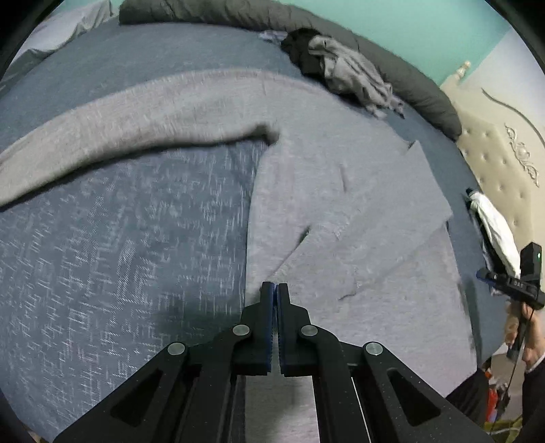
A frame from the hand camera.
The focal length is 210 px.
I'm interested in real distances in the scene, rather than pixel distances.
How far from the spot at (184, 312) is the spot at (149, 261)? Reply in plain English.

~4.8 centimetres

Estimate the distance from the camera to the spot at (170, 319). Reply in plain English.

About 13.5 centimetres.

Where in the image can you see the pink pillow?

I can't find the pink pillow in this picture.

